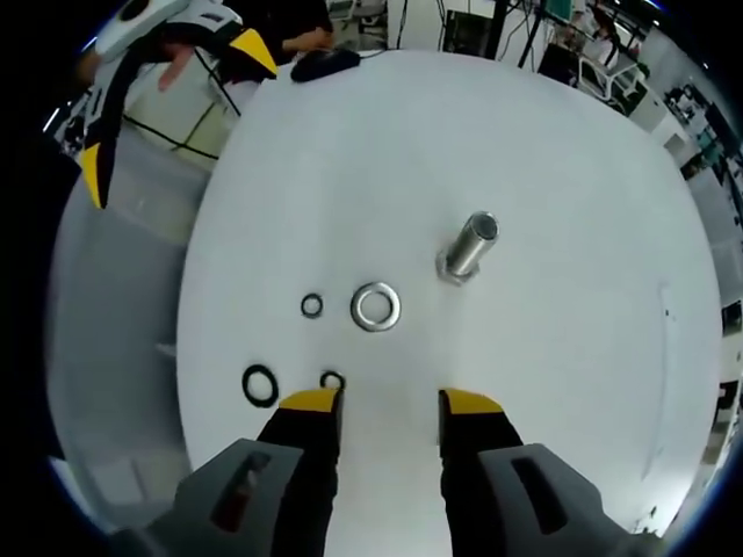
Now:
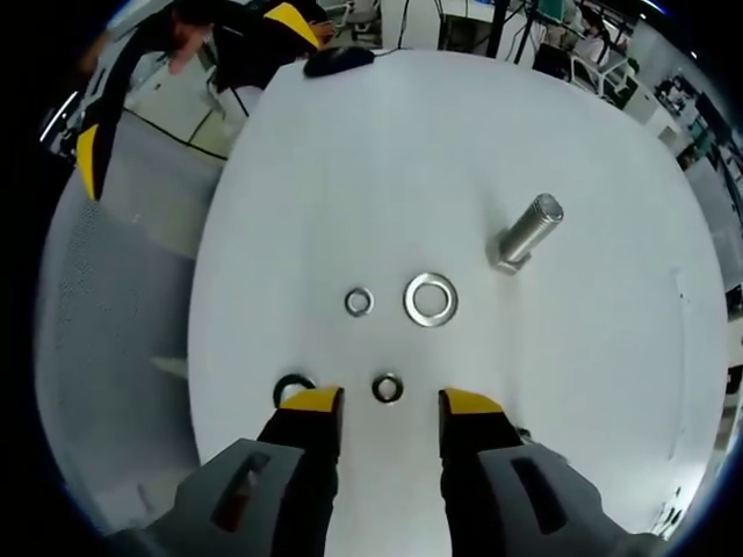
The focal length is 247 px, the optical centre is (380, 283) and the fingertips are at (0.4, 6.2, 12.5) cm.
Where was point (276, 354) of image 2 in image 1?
[244, 346]
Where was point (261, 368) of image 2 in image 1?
[233, 357]
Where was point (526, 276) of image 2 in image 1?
[473, 288]
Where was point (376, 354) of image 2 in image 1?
[326, 353]
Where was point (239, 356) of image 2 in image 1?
[216, 347]
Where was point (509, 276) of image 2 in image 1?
[455, 287]
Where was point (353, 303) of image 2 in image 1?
[308, 306]
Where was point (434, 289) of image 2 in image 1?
[380, 297]
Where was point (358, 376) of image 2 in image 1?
[309, 371]
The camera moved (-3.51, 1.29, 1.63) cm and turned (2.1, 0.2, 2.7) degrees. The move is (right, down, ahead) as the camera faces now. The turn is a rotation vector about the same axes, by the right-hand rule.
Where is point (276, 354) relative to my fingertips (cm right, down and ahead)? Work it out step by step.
Match in image 1: (244, 346)
Lens distortion: too large to triangulate
Depth ≈ 15.2 cm
Right of the camera ≈ -7.0 cm
Down from the camera ≈ 4.8 cm
From the fingertips = (right, down, depth) - fingertips = (-7.0, 4.8, 15.2) - (0.4, 6.2, 12.5) = (-7.4, -1.4, 2.7) cm
Between the fingers? no
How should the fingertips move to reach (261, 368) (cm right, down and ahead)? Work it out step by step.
Match in image 1: (233, 357)
Lens distortion: too large to triangulate
Depth ≈ 14.9 cm
Right of the camera ≈ -8.2 cm
Down from the camera ≈ 5.9 cm
From the fingertips = (right, down, depth) - fingertips = (-8.2, 5.9, 14.9) - (0.4, 6.2, 12.5) = (-8.6, -0.3, 2.4) cm
Between the fingers? no
